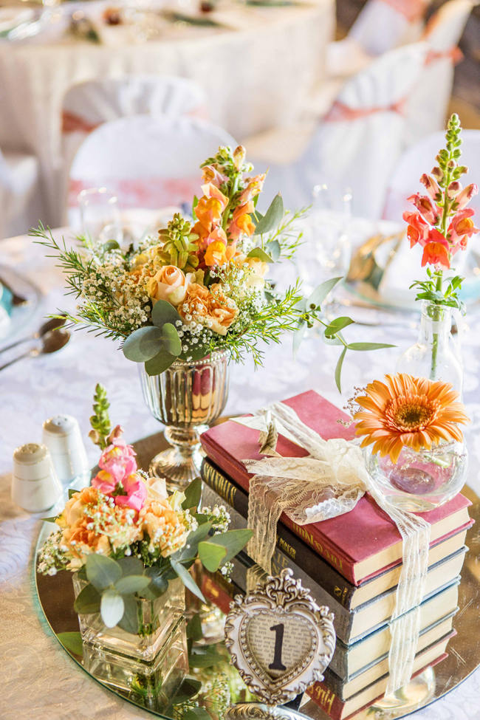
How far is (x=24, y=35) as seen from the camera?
3418mm

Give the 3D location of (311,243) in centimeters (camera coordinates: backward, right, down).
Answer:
(-155, 15, -24)

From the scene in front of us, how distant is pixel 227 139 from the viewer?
2354mm

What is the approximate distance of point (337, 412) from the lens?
41.1 inches

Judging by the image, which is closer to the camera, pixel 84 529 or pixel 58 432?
pixel 84 529

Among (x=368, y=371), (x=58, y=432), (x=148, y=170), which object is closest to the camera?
(x=58, y=432)

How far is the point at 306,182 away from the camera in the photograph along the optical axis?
312cm

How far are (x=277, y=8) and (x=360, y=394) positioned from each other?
3215 millimetres

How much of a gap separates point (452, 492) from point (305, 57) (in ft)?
11.8

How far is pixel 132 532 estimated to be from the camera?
0.75 m

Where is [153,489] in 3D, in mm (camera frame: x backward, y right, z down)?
(-835, -95, 143)

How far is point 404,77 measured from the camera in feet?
9.68

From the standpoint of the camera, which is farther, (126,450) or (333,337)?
(333,337)

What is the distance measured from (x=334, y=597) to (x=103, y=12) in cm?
371

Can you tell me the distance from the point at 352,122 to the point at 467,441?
2.01 meters

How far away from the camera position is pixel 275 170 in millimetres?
3305

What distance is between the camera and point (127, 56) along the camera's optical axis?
3.28m

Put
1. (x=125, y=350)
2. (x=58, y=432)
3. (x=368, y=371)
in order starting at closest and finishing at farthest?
(x=125, y=350), (x=58, y=432), (x=368, y=371)

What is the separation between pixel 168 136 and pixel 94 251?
1.37 metres

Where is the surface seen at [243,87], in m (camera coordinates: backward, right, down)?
(-3.64, 0.02, -1.32)

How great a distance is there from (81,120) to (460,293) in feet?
5.73

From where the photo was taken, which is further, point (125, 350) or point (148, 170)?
point (148, 170)

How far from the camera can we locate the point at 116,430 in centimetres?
79
